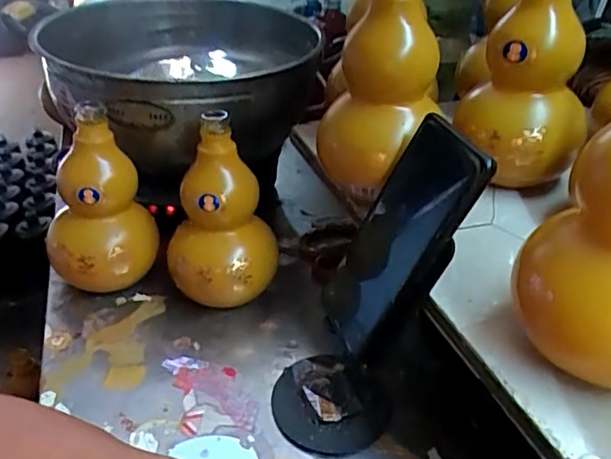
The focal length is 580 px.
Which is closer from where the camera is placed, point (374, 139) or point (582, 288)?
point (582, 288)

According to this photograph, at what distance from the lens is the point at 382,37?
41.6cm

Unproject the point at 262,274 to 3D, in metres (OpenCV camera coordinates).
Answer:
(-0.040, 0.042, 0.539)

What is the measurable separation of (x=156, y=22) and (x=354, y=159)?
0.40 meters

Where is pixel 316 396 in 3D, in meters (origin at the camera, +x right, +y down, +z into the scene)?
(0.009, 0.128, 0.445)

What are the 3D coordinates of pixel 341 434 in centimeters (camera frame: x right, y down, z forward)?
(2.6, 15.1, 42.7)

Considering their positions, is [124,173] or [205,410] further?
[124,173]

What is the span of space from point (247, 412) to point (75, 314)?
7.87 inches

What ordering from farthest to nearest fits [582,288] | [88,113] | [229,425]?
[88,113], [229,425], [582,288]

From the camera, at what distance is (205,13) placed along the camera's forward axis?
694 mm

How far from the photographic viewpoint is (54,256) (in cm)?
53.0

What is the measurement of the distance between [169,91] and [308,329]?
0.25 metres

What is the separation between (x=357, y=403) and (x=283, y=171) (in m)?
0.46

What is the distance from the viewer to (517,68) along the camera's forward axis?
0.44 m

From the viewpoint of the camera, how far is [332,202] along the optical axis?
0.77m

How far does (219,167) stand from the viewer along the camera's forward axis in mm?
477

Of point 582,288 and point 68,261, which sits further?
point 68,261

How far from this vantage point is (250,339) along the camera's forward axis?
1.665 feet

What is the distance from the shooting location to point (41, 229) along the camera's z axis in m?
1.20

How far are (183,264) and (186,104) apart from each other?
14.8cm

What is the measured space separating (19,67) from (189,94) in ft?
7.04

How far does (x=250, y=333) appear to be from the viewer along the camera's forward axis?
1.685ft

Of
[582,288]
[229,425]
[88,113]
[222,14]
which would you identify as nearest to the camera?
[582,288]
